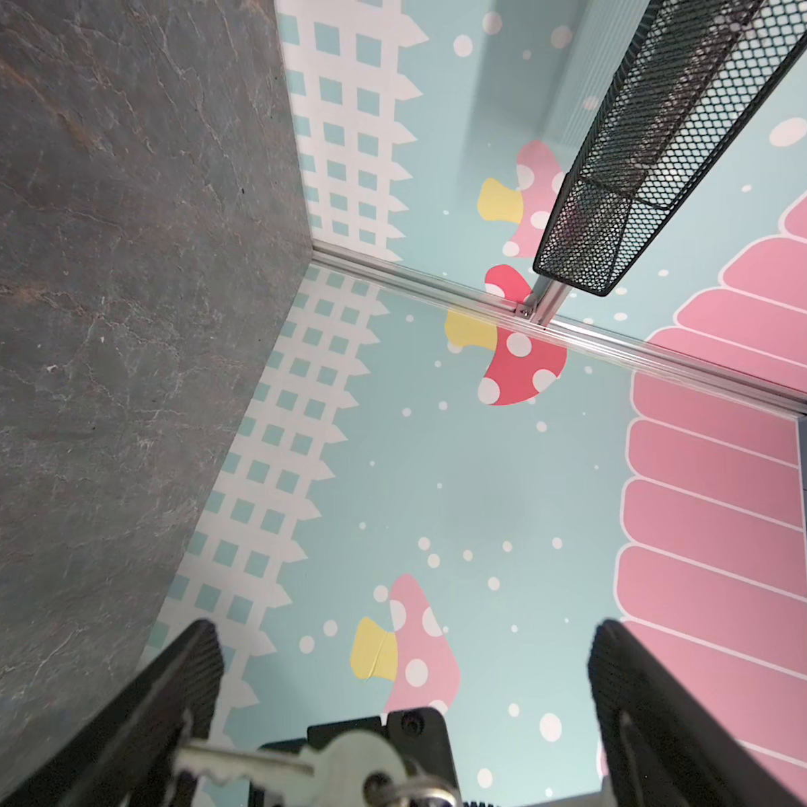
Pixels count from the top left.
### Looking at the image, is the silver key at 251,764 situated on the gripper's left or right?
Left.

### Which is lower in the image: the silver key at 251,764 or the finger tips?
The silver key at 251,764.

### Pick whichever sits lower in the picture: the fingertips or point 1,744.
Point 1,744.

